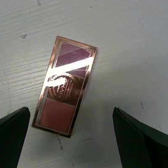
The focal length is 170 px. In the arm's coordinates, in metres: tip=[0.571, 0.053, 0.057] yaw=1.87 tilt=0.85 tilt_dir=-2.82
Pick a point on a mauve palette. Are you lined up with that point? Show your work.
Mauve palette: pixel (65, 91)
Where the gripper would land if lowered vertically: (72, 107)
Offset right in the image ≈ -0.008 m
Offset up in the image ≈ 0.017 m
Image right, in the arm's axes = (cos(yaw), sin(yaw)) = (cos(1.87), sin(1.87)) = (-0.295, 0.956)
Image up, in the arm's axes = (-sin(yaw), cos(yaw)) = (-0.956, -0.295)
Move = offset right × image right + offset up × image up = -0.008 × (-0.295, 0.956) + 0.017 × (-0.956, -0.295) = (-0.014, -0.013) m
Goal = tip + move = (0.571, 0.053) + (-0.014, -0.013) = (0.557, 0.040) m
Length of the move = √((-0.014)² + (-0.013)²) = 0.019 m
Lined up (within 0.02 m)? 0.019 < 0.02, so yes
